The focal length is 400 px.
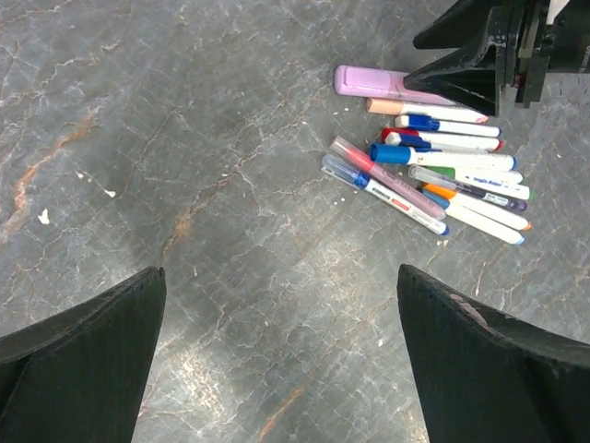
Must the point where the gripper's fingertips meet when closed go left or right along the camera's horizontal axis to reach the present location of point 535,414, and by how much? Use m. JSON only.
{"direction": "right", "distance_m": 0.046}

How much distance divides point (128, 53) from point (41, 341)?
271mm

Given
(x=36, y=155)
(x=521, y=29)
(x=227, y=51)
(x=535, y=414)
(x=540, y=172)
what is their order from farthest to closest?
1. (x=540, y=172)
2. (x=227, y=51)
3. (x=36, y=155)
4. (x=521, y=29)
5. (x=535, y=414)

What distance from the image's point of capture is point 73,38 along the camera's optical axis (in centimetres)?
28.0

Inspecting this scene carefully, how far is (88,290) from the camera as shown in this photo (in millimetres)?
285

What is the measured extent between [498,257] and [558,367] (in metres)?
0.37

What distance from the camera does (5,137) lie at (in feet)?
0.88

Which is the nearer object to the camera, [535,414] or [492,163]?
[535,414]

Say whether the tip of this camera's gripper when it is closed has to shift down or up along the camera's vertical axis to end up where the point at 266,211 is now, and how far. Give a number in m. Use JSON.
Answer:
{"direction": "up", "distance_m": 0.027}

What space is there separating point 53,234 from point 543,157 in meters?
0.45

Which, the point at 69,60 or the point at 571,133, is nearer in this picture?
the point at 69,60

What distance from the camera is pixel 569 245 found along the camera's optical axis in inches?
16.47

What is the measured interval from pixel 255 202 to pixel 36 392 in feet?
0.84

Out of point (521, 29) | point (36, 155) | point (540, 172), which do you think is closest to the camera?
point (521, 29)

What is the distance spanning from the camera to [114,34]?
11.36 inches

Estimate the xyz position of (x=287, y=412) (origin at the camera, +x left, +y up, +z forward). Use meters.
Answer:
(0.007, -0.159, 0.331)

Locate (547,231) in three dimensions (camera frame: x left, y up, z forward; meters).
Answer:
(-0.256, -0.010, 0.410)

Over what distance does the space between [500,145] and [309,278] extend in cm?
22.5

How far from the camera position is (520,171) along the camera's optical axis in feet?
1.31

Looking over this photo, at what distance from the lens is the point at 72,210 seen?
11.08 inches

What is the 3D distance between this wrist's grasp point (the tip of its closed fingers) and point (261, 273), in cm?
17.7

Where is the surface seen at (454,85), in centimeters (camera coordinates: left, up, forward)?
(-12.2, 10.4, 30.8)

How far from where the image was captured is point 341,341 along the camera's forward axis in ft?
1.13

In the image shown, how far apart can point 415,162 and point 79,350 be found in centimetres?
31.1

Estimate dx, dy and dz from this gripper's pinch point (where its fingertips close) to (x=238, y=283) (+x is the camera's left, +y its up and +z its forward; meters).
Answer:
(0.040, -0.031, 0.168)

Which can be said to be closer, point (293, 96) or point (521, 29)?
point (521, 29)

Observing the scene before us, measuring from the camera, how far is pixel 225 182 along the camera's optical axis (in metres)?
0.31
